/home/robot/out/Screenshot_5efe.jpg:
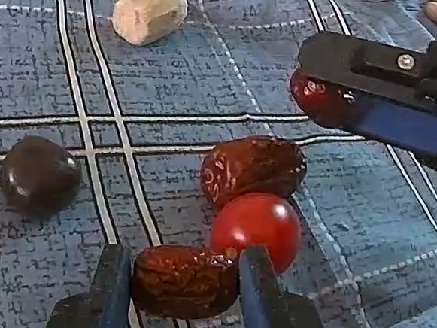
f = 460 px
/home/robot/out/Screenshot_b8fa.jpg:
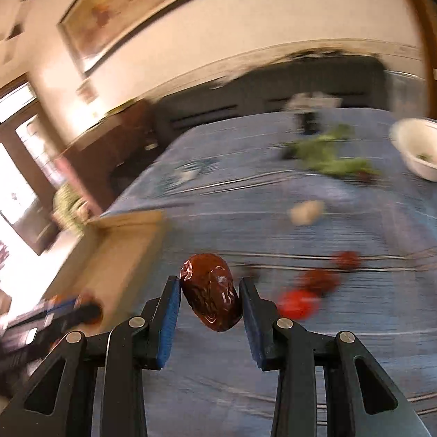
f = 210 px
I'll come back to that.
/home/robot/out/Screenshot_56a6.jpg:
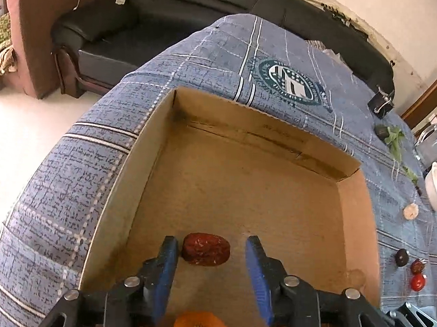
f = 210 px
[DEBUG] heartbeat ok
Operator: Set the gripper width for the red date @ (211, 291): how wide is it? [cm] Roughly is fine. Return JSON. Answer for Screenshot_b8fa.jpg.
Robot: {"value_cm": 3}
